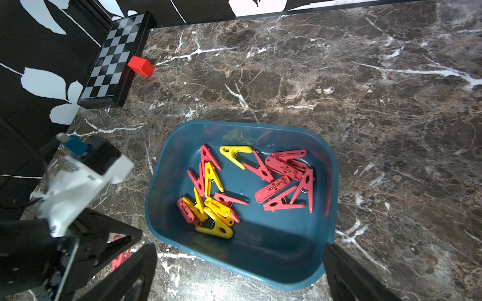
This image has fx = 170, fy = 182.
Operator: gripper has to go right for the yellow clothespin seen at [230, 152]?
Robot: nope
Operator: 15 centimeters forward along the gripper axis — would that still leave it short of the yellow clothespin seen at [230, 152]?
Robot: yep
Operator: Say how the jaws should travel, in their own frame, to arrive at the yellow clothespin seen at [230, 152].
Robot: left 0.016 meters, down 0.037 meters and forward 0.196 meters
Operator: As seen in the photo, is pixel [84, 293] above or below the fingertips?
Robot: below
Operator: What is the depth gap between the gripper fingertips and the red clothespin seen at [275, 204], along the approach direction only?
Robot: about 0.131 meters
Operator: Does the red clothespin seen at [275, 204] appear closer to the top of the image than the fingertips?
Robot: yep
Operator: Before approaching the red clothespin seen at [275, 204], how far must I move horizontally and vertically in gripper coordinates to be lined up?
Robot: right 0.053 meters and down 0.086 meters
